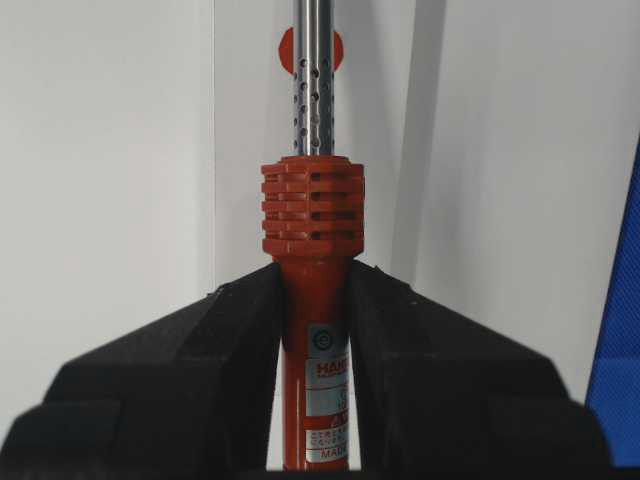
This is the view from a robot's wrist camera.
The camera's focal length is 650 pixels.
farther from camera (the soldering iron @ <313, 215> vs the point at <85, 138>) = the point at <85, 138>
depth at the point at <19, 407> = 24cm
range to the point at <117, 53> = 20cm
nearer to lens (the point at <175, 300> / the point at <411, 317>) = the point at <411, 317>
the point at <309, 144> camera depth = 15cm
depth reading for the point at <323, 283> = 15cm
